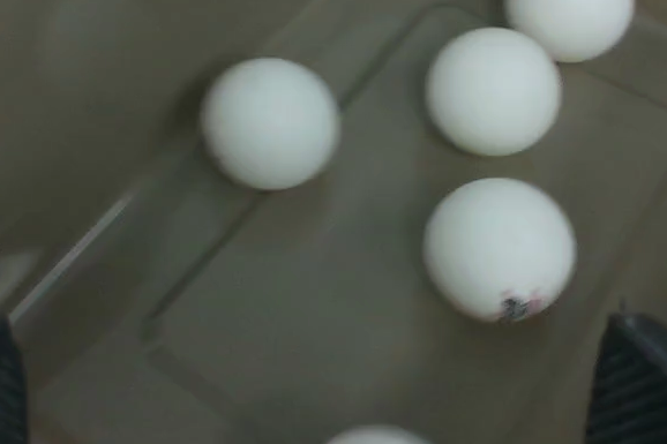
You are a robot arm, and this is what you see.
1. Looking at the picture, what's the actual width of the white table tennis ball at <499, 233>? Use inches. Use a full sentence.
From the image, the width of the white table tennis ball at <499, 233> is estimated at 1.5 inches.
